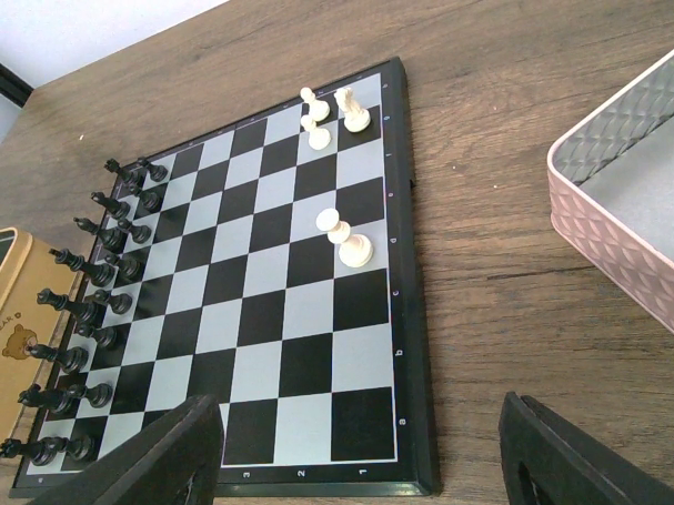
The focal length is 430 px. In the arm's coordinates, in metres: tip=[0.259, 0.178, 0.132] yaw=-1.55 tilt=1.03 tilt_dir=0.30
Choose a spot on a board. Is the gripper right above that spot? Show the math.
Board: at (250, 315)
Going straight down, the gripper lands at: (476, 471)
Offset right in the image ~ -0.117 m
Offset up in the image ~ 0.087 m
Image right, in the arm's axes = (cos(yaw), sin(yaw)) = (cos(-1.55), sin(-1.55)) = (0.021, -1.000)
Image up, in the arm's axes = (-sin(yaw), cos(yaw)) = (1.000, 0.021)
Move = offset right * image right + offset up * image up = -0.117 * (0.021, -1.000) + 0.087 * (1.000, 0.021) = (0.085, 0.119) m
Target = tip + move = (0.259, 0.178) + (0.085, 0.119) = (0.344, 0.297) m
Distance to move = sqrt(0.085**2 + 0.119**2) = 0.146 m
Lined up (within 0.02 m)? 0.146 >= 0.02, so no
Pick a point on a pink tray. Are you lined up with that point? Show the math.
Pink tray: at (630, 171)
Going straight down, the gripper lands at: (476, 471)
Offset right in the image ~ 0.096 m
Offset up in the image ~ 0.131 m
Image right, in the arm's axes = (cos(yaw), sin(yaw)) = (cos(-1.55), sin(-1.55)) = (0.021, -1.000)
Image up, in the arm's axes = (-sin(yaw), cos(yaw)) = (1.000, 0.021)
Move = offset right * image right + offset up * image up = 0.096 * (0.021, -1.000) + 0.131 * (1.000, 0.021) = (0.133, -0.093) m
Target = tip + move = (0.259, 0.178) + (0.133, -0.093) = (0.392, 0.085) m
Distance to move = sqrt(0.133**2 + (-0.093)**2) = 0.162 m
Lined up (within 0.02 m)? 0.162 >= 0.02, so no
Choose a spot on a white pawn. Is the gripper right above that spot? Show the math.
White pawn: at (319, 108)
Going straight down, the gripper lands at: (476, 471)
Offset right in the image ~ -0.072 m
Offset up in the image ~ 0.236 m
Image right, in the arm's axes = (cos(yaw), sin(yaw)) = (cos(-1.55), sin(-1.55)) = (0.021, -1.000)
Image up, in the arm's axes = (-sin(yaw), cos(yaw)) = (1.000, 0.021)
Move = offset right * image right + offset up * image up = -0.072 * (0.021, -1.000) + 0.236 * (1.000, 0.021) = (0.234, 0.077) m
Target = tip + move = (0.259, 0.178) + (0.234, 0.077) = (0.493, 0.255) m
Distance to move = sqrt(0.234**2 + 0.077**2) = 0.246 m
Lined up (within 0.02 m)? 0.246 >= 0.02, so no
